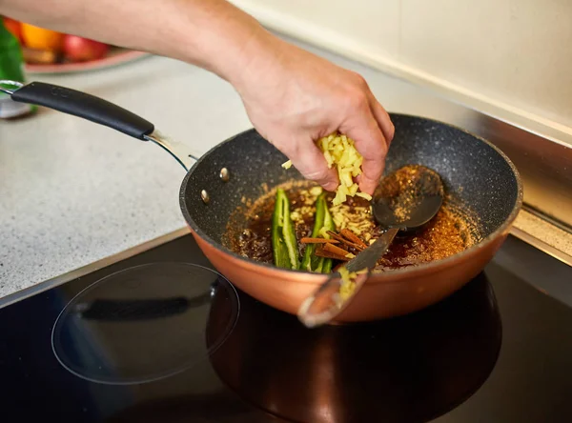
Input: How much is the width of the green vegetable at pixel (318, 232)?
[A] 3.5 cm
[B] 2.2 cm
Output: [B] 2.2 cm
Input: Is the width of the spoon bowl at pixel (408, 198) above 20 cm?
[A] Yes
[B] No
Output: [B] No
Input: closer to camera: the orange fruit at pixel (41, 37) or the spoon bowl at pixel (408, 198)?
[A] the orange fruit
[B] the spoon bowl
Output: [B] the spoon bowl
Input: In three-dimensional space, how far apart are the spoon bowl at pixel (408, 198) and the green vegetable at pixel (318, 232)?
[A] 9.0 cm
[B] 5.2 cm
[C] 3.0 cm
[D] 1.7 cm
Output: [A] 9.0 cm
